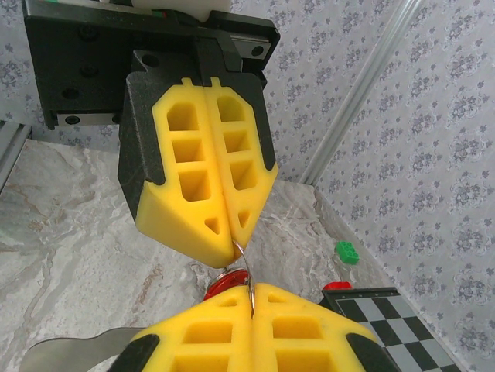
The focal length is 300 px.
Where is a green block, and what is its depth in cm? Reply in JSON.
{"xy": [344, 248], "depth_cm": 64.5}
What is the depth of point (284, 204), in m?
0.744
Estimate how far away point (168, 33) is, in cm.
11.2
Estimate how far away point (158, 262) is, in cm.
44.8
